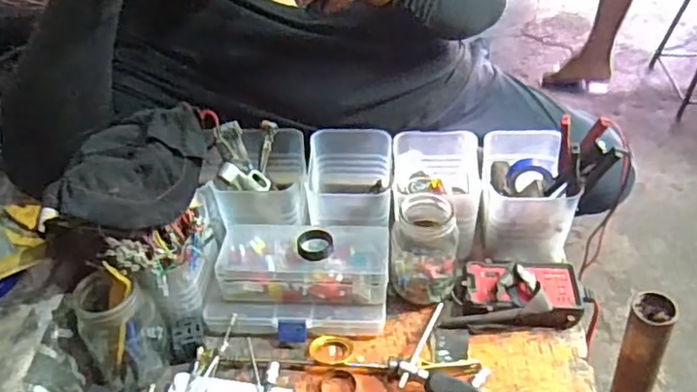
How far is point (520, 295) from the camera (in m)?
0.572
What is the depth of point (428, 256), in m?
0.558
